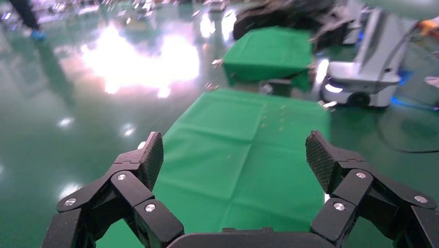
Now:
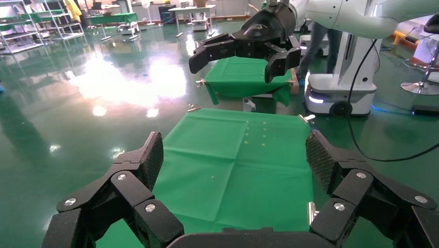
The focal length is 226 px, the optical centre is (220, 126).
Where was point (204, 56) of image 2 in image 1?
moved
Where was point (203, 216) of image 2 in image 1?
[218, 194]
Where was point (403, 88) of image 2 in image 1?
[427, 82]
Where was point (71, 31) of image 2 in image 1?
[85, 5]
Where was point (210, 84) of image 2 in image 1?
[227, 66]
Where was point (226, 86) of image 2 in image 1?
[243, 68]
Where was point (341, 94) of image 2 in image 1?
[361, 84]
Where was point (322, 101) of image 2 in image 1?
[340, 90]
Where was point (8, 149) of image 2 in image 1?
[25, 119]
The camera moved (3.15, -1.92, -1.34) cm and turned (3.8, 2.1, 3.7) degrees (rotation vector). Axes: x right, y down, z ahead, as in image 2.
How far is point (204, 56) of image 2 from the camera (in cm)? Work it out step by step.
Match in image 1: it moved, so can't triangulate
Estimated depth ≈ 30.2 cm
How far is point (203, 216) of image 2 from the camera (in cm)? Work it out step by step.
Match in image 1: (218, 194)
Lens distortion: small
With the camera's turn undone = (218, 194) rotated by (-3.8, -2.1, -3.7) degrees = (215, 211)
Shift in x = 215 − 203 = 12 px
Pixels from centre = 215 − 220 = -5 px
Depth = (focal length × move right − pixels from centre × move ahead) / shift = (226 × 3.15 − (-5) × (-1.34)) / 12 = (711.9 − 6.7) / 12 = 705.2 / 12 = 58.8 cm
